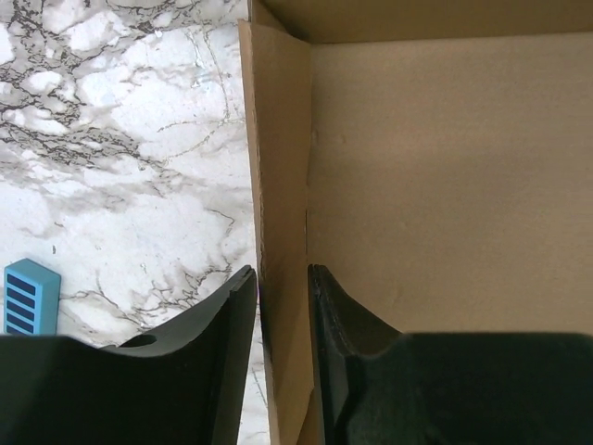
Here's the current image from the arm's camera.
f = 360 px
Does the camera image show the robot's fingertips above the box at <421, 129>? nope
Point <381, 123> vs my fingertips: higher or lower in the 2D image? higher
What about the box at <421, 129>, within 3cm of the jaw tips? nope
